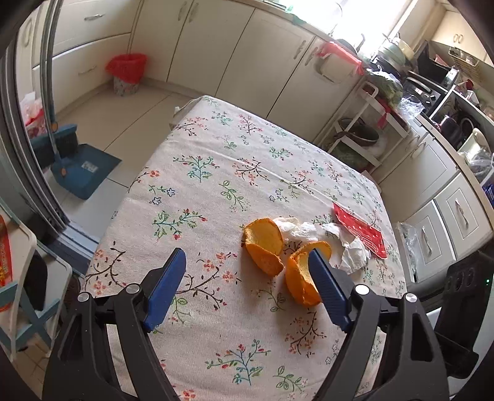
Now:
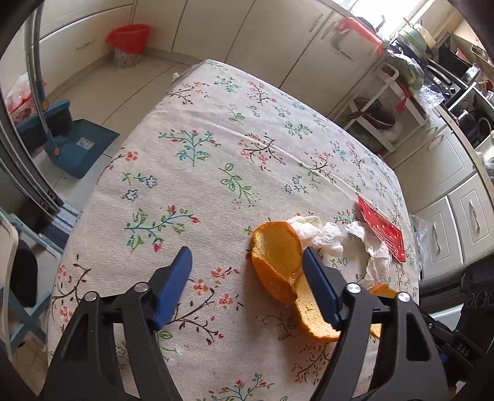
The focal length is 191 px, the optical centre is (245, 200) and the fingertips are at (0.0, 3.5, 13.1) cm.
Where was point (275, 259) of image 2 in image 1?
[262, 243]
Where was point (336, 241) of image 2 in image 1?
[311, 235]
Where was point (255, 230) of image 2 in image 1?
[247, 226]
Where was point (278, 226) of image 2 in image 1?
[264, 222]
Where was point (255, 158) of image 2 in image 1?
[245, 176]
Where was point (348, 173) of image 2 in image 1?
[325, 186]
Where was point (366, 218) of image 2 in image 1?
[341, 220]
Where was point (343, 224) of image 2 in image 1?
[320, 224]
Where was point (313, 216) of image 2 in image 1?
[293, 218]
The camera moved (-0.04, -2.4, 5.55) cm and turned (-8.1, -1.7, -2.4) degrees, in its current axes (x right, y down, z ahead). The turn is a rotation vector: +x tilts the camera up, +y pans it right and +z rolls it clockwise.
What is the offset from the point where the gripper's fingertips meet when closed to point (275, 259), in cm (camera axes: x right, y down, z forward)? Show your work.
Match in image 1: (262, 243)
Lens distortion: small
Without the rotation = (262, 243) rotated by (8.1, 1.7, 2.4) degrees = (266, 216)
Disparity in y = 216 - 259 = -43 px
Pixels from centre = 216 - 200 = 16 px
Depth = (focal length * move down - pixels from centre * move ahead) / disparity = (191 * (-2.4) - 16 * 5.55) / (-43) = (-458.4 - 88.8) / (-43) = -547.2 / (-43) = 12.7 cm
Right of the camera ~ 2.1 cm
Down from the camera ~ 4.1 cm
Offset = (right, down, depth) - fingertips = (2.1, 4.1, 12.7) - (0.0, 3.5, 13.1) = (2.1, 0.6, -0.4) cm
Between the fingers? maybe
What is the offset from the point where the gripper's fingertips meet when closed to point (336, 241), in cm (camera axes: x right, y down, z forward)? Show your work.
Match in image 1: (311, 235)
Lens distortion: too large to triangulate
Depth by eye ~ 15.7 cm
Right of the camera ~ 8.3 cm
Down from the camera ~ 3.8 cm
Offset = (right, down, depth) - fingertips = (8.3, 3.8, 15.7) - (0.0, 3.5, 13.1) = (8.3, 0.3, 2.6) cm
Between the fingers? no
